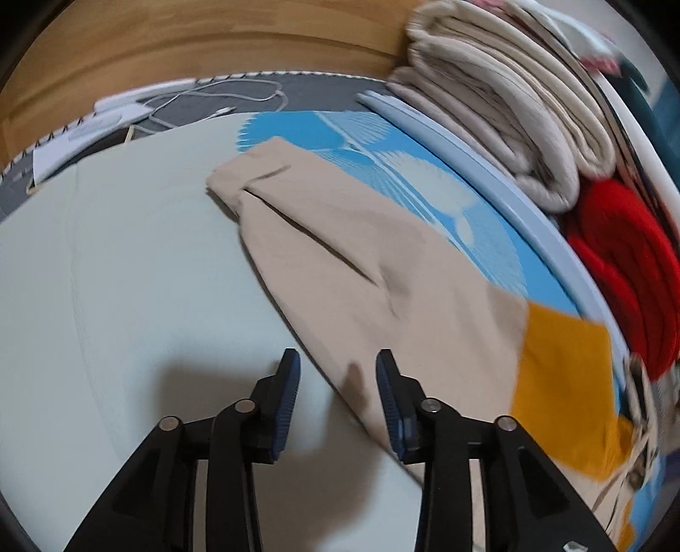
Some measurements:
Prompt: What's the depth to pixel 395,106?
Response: 40.7 cm.

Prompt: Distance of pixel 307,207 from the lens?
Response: 19.1 cm.

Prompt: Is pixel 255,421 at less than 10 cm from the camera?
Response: Yes.

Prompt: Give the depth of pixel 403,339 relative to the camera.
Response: 16.6 cm.

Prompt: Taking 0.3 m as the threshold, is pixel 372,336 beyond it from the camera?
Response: No.

